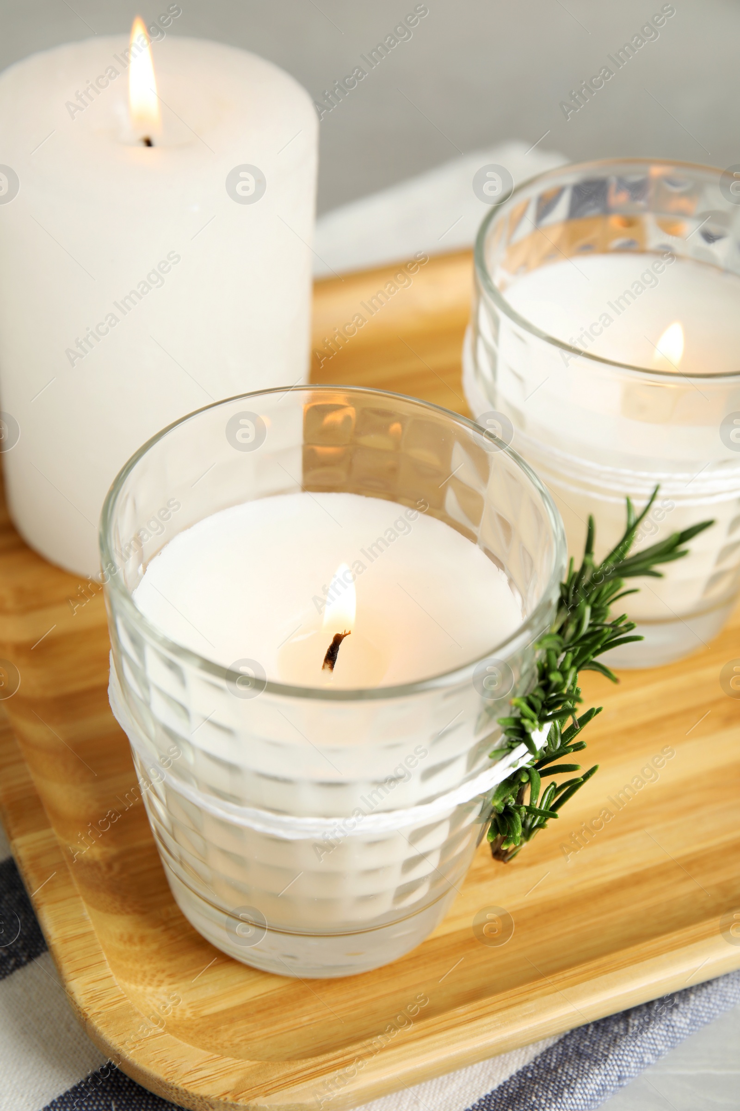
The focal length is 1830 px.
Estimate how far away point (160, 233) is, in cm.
39.1
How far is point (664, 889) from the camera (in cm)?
38.7
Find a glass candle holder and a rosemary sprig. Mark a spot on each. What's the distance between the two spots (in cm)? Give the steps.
Glass candle holder: pixel (318, 760), depth ≈ 30.9 cm
Rosemary sprig: pixel (561, 680), depth ≈ 32.4 cm
Offset in the image plane ≈ 4.4 cm
Depth offset = 32.4 − 30.9 = 1.5 cm
Distance = √(offset in the image plane² + depth offset²) = √(4.4² + 1.5²) = 4.6 cm
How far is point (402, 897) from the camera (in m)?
0.35
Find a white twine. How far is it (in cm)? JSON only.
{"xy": [317, 825], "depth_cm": 31.7}
